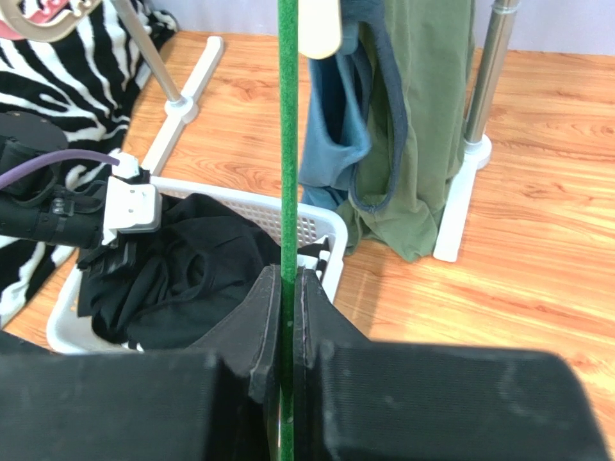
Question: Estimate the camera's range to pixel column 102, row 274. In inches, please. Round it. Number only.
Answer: 17

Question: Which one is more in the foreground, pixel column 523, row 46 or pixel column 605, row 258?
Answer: pixel column 605, row 258

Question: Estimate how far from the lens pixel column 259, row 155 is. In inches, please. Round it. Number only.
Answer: 28

